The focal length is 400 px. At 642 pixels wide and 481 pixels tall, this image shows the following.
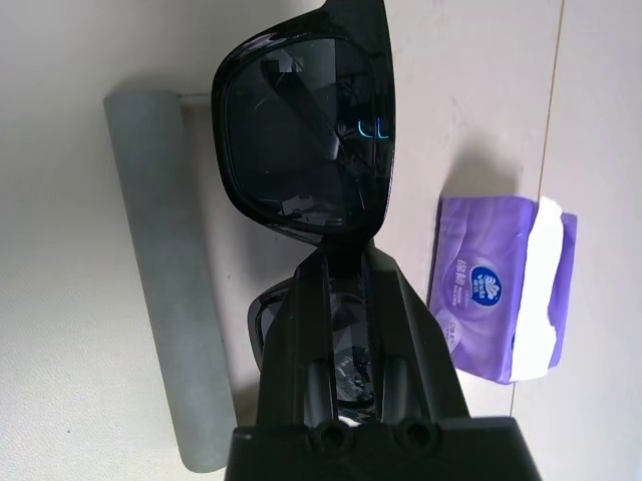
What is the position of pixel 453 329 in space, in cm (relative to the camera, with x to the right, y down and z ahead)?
(9.4, 6.2, 26.9)

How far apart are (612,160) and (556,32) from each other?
22.0cm

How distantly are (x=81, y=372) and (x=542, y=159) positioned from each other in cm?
41.7

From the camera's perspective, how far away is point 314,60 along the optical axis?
0.352 feet

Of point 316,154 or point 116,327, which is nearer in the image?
point 316,154

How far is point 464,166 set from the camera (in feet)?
1.012

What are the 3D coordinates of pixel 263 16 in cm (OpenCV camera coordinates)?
(-2.7, -11.2, 19.6)

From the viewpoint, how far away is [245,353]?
20.1cm

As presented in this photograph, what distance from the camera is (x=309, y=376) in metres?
0.080

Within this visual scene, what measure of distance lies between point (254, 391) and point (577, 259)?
1.418 ft

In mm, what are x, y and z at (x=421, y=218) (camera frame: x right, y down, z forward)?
(75, -15, 281)

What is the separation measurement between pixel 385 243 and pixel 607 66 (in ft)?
1.420

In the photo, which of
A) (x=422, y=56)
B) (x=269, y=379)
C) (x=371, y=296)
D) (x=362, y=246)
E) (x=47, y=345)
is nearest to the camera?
(x=269, y=379)

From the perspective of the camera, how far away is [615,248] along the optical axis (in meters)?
0.545

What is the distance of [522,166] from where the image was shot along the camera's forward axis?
36.5cm

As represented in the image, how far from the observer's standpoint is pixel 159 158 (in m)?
0.145

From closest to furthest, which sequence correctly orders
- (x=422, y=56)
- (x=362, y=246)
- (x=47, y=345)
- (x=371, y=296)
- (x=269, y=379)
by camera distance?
(x=269, y=379) → (x=371, y=296) → (x=362, y=246) → (x=47, y=345) → (x=422, y=56)

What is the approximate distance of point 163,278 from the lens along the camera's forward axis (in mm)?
152

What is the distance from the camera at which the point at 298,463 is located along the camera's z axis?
0.057 metres

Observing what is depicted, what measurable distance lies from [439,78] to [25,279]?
27.5cm

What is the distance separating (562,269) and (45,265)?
0.296 metres

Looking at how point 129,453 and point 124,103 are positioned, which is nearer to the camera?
point 124,103

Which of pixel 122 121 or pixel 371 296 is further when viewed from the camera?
pixel 122 121
